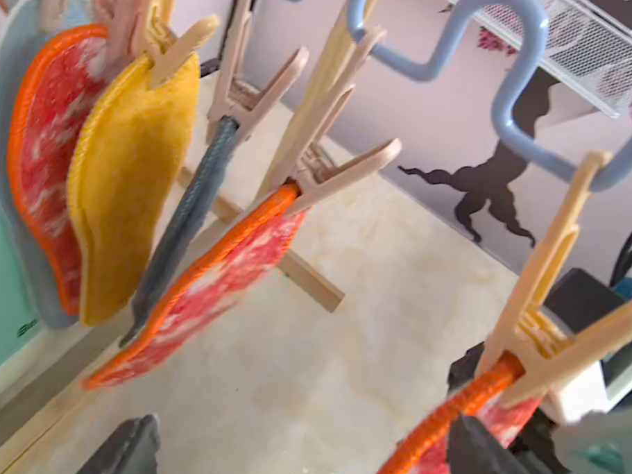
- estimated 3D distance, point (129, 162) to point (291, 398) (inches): 12.1
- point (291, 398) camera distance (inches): 19.1
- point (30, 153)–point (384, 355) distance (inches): 17.1
